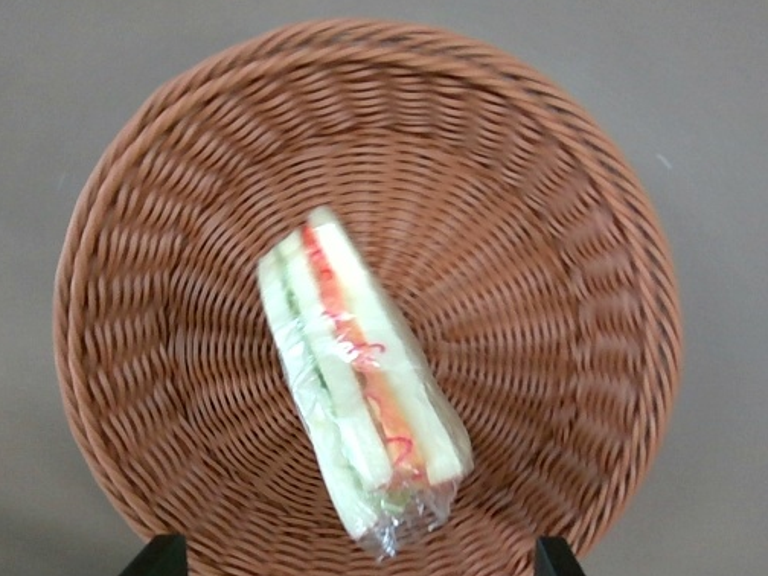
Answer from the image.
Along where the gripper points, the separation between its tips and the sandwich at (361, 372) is 3 inches.
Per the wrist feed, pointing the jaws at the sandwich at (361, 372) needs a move up.
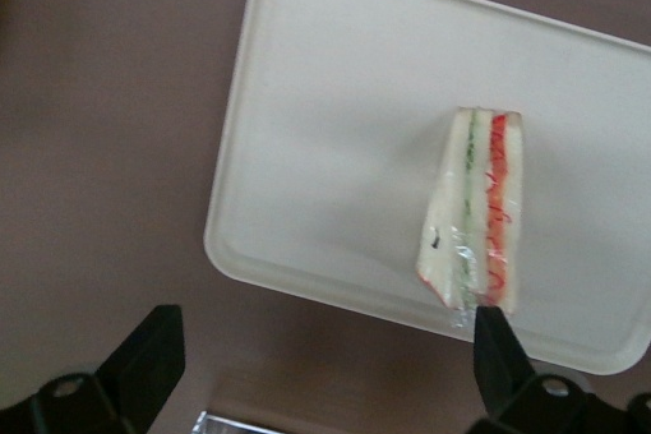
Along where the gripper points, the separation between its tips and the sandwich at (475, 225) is 7 inches.
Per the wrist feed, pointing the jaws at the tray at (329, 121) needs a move up.
